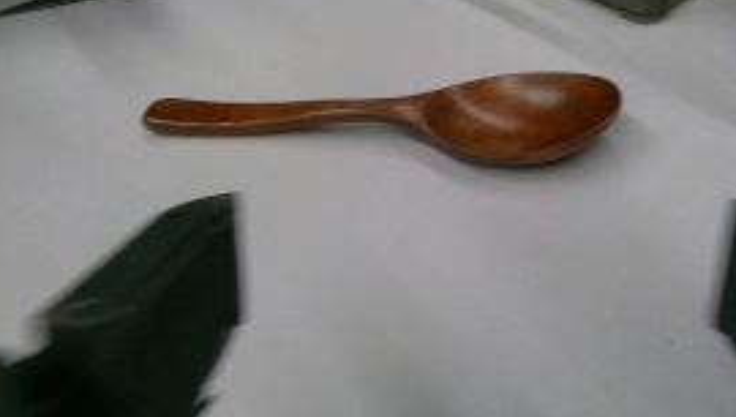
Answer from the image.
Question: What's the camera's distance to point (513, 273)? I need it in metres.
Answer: 0.168 m

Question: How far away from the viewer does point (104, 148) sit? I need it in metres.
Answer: 0.251 m

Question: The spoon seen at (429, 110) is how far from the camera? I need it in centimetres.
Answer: 20.3 cm

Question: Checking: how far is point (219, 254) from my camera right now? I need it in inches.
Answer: 3.2 in

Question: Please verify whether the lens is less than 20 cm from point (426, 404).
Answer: Yes

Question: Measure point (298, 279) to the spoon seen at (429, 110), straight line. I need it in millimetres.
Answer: 72 mm

